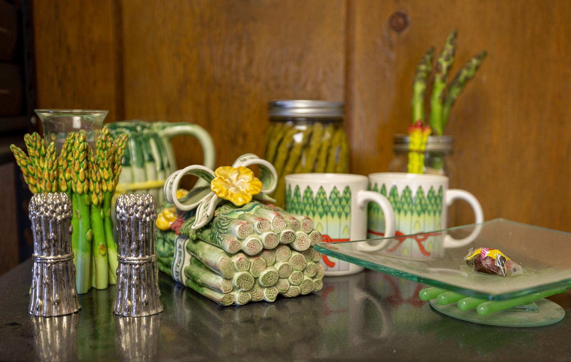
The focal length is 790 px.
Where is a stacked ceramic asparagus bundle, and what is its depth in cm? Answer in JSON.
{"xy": [241, 253], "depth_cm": 64.4}
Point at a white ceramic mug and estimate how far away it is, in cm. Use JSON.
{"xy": [418, 212], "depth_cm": 76.1}
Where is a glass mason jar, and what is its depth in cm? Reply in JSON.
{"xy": [305, 140], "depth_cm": 80.7}
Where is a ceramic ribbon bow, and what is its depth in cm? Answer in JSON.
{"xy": [208, 196], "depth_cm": 68.9}
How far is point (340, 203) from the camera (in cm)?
73.5
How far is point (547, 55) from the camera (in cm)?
92.3
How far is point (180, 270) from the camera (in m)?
0.69
